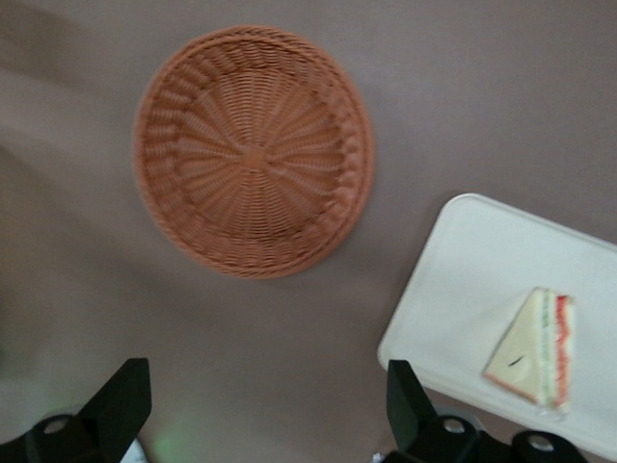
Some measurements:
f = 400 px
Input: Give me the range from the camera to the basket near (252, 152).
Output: 51.3 centimetres
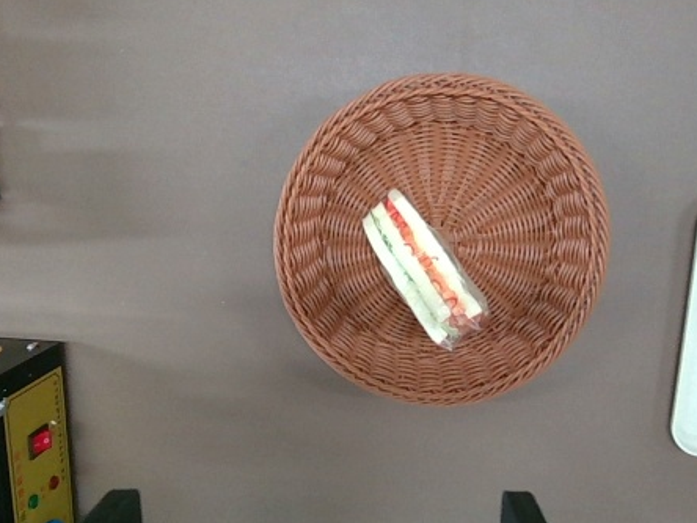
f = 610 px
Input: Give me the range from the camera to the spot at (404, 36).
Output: 56.3 centimetres
